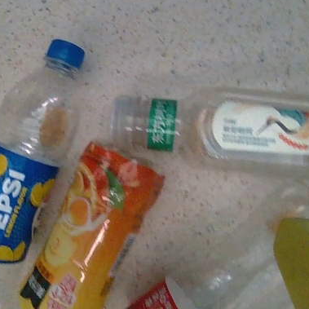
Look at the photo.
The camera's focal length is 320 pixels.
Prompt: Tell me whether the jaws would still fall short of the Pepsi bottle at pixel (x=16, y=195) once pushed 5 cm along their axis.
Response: yes

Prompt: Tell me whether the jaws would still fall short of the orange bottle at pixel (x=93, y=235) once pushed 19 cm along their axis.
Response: no

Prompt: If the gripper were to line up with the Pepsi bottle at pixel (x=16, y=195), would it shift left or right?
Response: left

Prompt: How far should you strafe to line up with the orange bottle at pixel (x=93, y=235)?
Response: 0.014 m to the left

